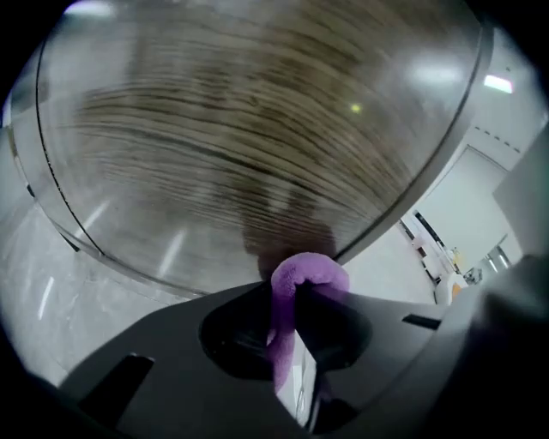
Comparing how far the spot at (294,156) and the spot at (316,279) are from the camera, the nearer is the spot at (294,156).
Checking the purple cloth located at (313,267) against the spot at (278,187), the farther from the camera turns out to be the purple cloth located at (313,267).
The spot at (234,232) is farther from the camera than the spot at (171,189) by 27 mm.
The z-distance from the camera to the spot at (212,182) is 66 mm.
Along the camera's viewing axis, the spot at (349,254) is 104 mm out.
